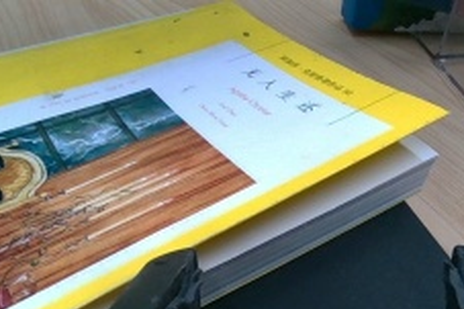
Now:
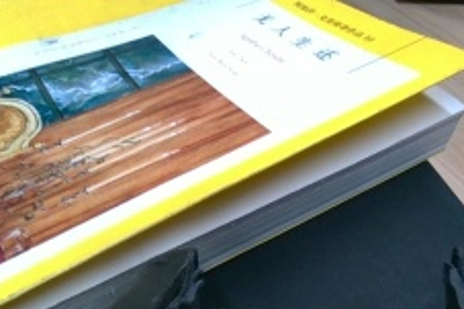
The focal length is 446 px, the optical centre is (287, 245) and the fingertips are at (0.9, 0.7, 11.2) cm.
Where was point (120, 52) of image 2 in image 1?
[119, 105]
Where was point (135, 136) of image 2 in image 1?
[133, 185]
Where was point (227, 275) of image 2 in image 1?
out of view
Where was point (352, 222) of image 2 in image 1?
[334, 261]
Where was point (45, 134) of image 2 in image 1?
[50, 183]
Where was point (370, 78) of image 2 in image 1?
[348, 130]
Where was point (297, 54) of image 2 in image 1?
[282, 107]
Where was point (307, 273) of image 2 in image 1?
out of view
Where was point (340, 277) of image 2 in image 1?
out of view
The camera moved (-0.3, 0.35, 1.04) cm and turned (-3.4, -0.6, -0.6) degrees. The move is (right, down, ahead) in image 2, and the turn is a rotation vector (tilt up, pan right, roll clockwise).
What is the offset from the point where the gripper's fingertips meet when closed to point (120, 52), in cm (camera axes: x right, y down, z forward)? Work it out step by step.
Match in image 1: (119, 105)
Lens distortion: small
With the camera's turn undone = (119, 105) rotated by (3.4, 0.6, 0.6) degrees = (123, 74)
Shift in y = 74 - 52 = 22 px
Pixels from centre = 74 - 245 = -171 px
Depth = (focal length · move down - pixels from centre · move ahead) / shift = (446 · 0.35 - (-171) · 1.04) / 22 = (156.1 - (-177.84)) / 22 = 333.94 / 22 = 15.2 cm
Right of the camera = (x - centre x) · depth / focal length = (120 - 287) · 15.2 / 446 = -5.7 cm
Down from the camera = (y - centre y) · depth / focal length = (52 - 245) · 15.2 / 446 = -6.6 cm
From the fingertips = (right, down, depth) - fingertips = (-5.7, -6.6, 15.2) - (0.9, 0.7, 11.2) = (-6.6, -7.3, 4.0) cm
Between the fingers? no
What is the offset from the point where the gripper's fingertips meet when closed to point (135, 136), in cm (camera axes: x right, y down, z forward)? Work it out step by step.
Match in image 1: (133, 185)
Lens distortion: small
With the camera's turn undone = (133, 185) rotated by (3.4, 0.6, 0.6) degrees = (137, 156)
Shift in y = 156 - 136 = 20 px
Pixels from centre = 156 - 245 = -89 px
Depth = (focal length · move down - pixels from centre · move ahead) / shift = (446 · 0.35 - (-89) · 1.04) / 20 = (156.1 - (-92.56)) / 20 = 248.66 / 20 = 12.4 cm
Right of the camera = (x - centre x) · depth / focal length = (135 - 287) · 12.4 / 446 = -4.2 cm
Down from the camera = (y - centre y) · depth / focal length = (136 - 245) · 12.4 / 446 = -3.0 cm
From the fingertips = (right, down, depth) - fingertips = (-4.2, -3.0, 12.4) - (0.9, 0.7, 11.2) = (-5.1, -3.7, 1.2) cm
Between the fingers? no
